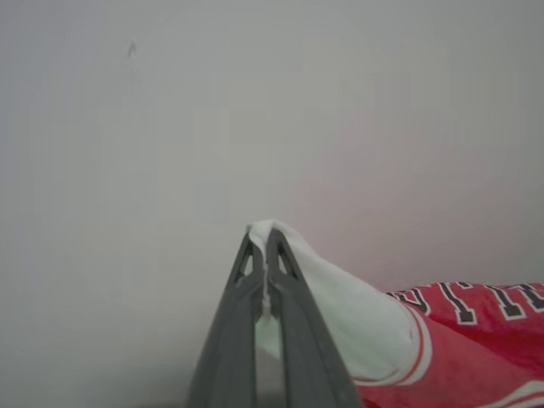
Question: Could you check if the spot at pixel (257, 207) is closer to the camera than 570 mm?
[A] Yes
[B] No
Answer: A

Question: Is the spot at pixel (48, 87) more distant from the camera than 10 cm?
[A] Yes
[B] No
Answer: A

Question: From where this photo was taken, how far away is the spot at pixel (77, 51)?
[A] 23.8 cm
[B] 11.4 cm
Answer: A

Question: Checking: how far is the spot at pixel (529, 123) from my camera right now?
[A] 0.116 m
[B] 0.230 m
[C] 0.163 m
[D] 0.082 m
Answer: B

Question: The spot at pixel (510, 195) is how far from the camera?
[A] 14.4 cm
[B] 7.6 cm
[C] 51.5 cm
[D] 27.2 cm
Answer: D

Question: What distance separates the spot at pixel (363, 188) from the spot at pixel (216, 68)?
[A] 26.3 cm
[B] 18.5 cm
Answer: B

